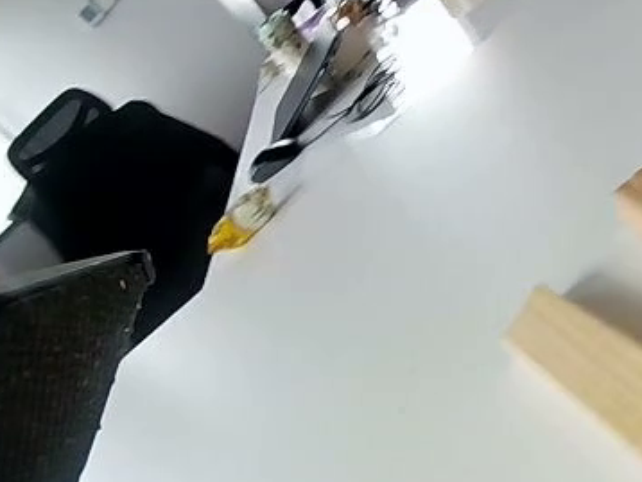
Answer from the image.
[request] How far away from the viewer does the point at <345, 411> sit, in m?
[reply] Approximately 0.348 m.
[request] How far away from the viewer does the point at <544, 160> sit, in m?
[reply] Approximately 0.371 m.
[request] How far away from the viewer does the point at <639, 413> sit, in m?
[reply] Approximately 0.191 m.
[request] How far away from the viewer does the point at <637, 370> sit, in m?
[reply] Approximately 0.200 m.
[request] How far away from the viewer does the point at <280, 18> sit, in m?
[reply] Approximately 1.163 m.
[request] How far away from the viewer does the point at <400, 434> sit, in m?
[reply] Approximately 0.299 m.
